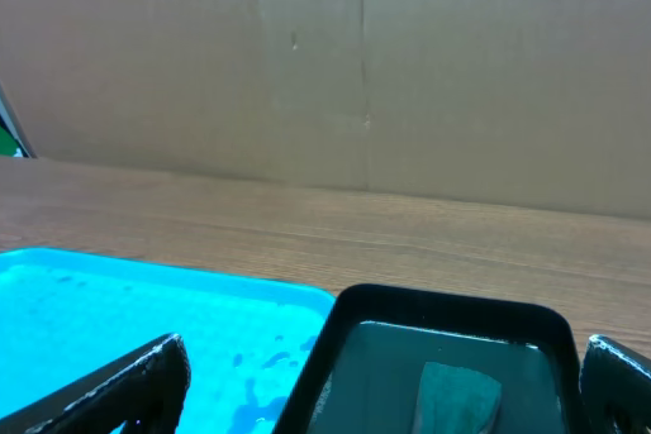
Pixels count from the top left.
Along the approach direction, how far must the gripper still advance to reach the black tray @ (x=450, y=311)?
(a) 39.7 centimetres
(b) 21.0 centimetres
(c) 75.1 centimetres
(b) 21.0 centimetres
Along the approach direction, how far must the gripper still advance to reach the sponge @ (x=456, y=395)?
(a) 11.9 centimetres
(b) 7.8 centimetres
(a) 11.9 centimetres
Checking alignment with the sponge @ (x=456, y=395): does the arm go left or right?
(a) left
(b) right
(b) right
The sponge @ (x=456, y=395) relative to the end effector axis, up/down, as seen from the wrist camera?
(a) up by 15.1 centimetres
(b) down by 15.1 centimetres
(b) down by 15.1 centimetres
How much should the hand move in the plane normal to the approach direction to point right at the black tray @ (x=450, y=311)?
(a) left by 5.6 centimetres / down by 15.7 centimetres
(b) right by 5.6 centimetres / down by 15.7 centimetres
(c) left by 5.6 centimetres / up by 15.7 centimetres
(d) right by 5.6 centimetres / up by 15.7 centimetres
(b) right by 5.6 centimetres / down by 15.7 centimetres
